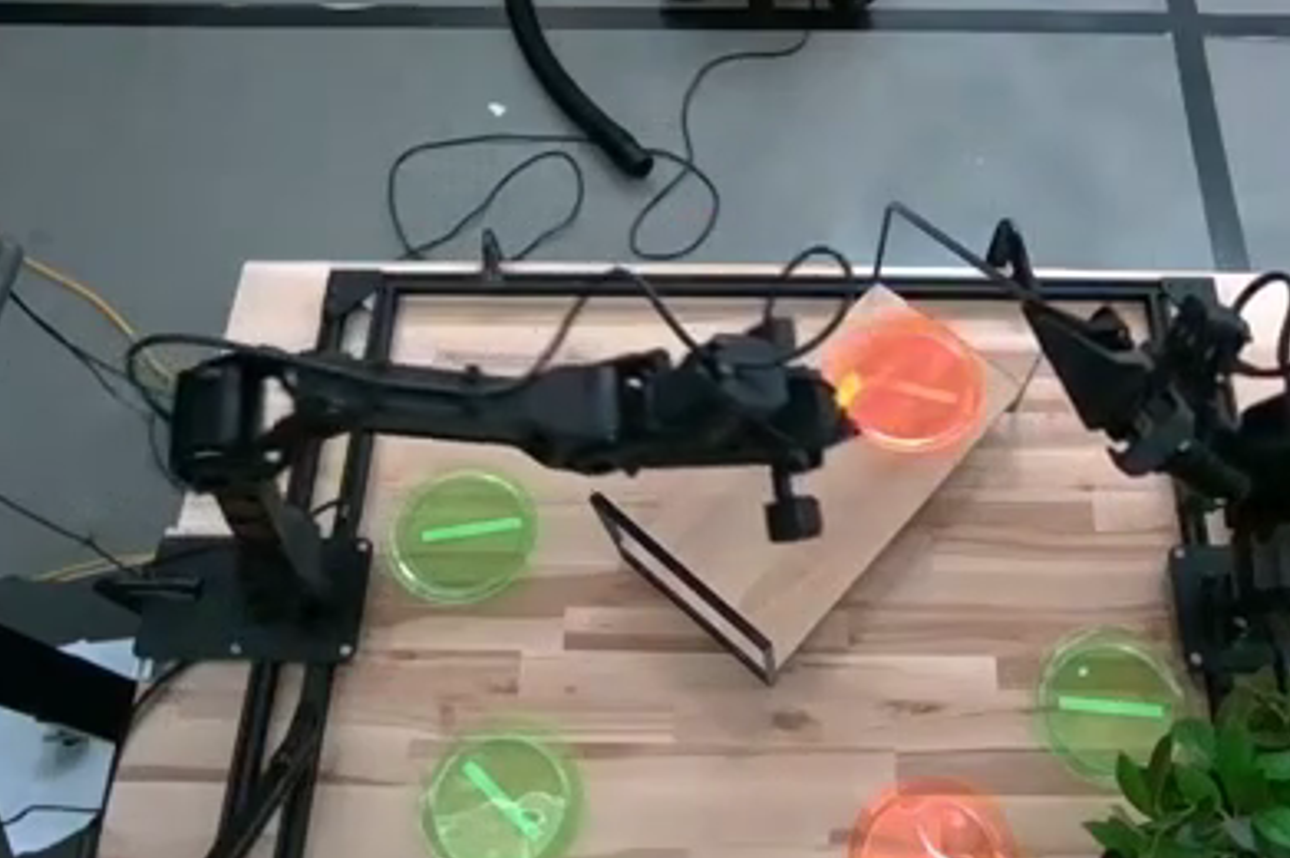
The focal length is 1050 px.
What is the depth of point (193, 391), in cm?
68.9
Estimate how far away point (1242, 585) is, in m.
0.917
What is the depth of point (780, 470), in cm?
85.5
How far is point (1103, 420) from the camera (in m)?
0.688
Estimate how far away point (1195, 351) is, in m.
0.691
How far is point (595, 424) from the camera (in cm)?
74.4
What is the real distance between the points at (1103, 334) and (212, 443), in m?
0.600
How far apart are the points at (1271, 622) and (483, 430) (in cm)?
68.4
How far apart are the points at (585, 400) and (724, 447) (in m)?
0.118
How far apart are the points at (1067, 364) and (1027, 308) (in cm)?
5.1
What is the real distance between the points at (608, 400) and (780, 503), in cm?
17.2
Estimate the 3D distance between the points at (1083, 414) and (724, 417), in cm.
24.4
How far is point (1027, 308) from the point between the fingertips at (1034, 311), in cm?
1.4
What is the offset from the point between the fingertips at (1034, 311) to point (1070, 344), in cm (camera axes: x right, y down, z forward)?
1.9, 2.4, -1.6
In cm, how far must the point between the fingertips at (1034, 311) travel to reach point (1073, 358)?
4.2
